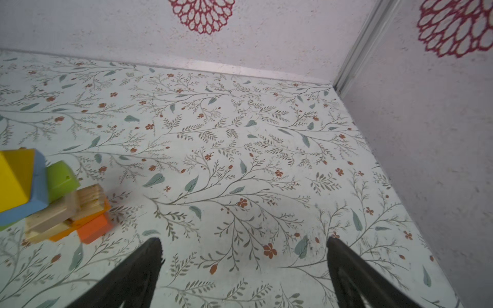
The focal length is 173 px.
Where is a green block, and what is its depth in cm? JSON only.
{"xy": [62, 178], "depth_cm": 16.6}
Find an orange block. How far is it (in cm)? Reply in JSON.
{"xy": [93, 229], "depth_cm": 20.7}
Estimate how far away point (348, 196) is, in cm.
31.6
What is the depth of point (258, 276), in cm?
22.5
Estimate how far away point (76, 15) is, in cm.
44.8
